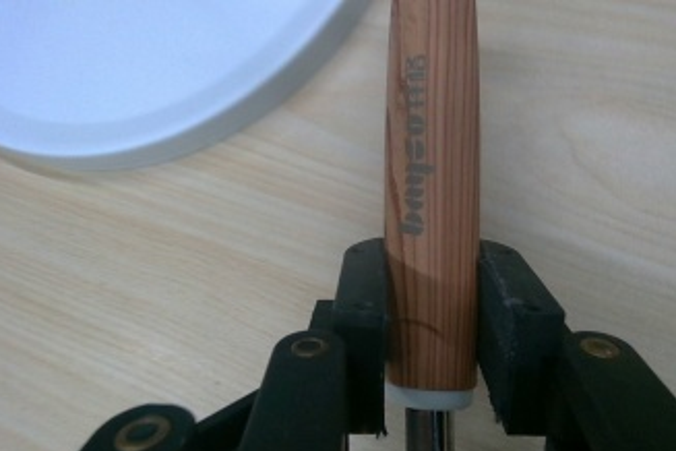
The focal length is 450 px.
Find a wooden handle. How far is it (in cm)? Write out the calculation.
Pixel: (433, 118)
Opposite edges: (387, 195), (478, 195)
Size in pixels = 478 - 387 = 91 px
Real size ≈ 1.7 cm
Distance from the camera = focal length * real size / size in pixels = 450 * 1.7 / 91 = 8.4 cm
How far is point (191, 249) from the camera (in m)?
0.15
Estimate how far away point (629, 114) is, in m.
0.13
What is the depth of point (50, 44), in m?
0.16
